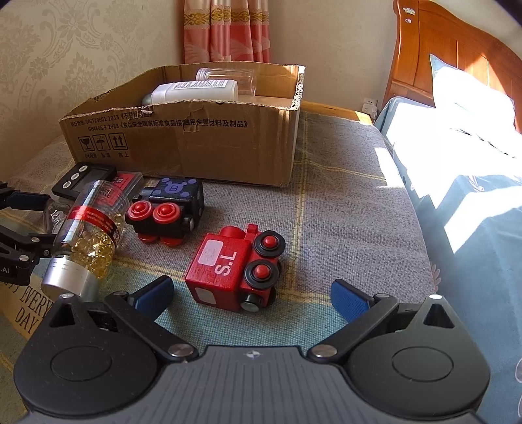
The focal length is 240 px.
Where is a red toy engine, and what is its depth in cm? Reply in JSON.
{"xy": [232, 273], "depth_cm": 12.9}
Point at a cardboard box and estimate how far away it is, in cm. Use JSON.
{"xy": [236, 142], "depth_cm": 18.6}
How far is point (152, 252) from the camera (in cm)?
17.1
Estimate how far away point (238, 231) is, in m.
0.155
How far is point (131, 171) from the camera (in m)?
0.227
